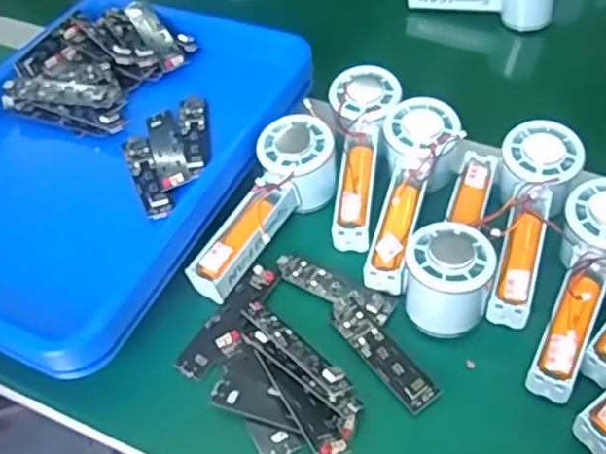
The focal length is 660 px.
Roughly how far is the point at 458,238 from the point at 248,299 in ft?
0.512

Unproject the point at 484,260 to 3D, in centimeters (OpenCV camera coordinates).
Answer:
(11.7, 2.1, 41.8)

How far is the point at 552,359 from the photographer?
15.79 inches

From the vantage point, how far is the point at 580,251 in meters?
0.435

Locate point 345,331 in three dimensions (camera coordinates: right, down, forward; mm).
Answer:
(30, 72, 453)

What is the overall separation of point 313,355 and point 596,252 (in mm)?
200

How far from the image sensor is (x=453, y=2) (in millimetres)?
679

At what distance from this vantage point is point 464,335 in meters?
0.448

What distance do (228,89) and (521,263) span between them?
28.6 cm

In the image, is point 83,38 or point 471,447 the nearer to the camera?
point 471,447

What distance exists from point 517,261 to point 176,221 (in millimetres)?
246

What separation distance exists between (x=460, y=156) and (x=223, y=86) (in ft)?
0.700

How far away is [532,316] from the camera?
446mm

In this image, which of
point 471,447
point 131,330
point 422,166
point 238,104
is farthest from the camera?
point 238,104

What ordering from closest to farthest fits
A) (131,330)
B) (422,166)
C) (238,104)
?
(131,330) < (422,166) < (238,104)

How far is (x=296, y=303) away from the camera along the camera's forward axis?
0.477 m

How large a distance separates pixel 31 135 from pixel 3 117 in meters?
0.033

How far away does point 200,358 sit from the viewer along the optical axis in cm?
45.5

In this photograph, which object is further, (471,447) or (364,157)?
(364,157)

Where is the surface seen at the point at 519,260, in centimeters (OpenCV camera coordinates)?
(15.2, 2.3, 45.3)

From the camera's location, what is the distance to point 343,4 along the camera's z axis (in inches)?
36.85

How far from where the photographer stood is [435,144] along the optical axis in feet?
1.588
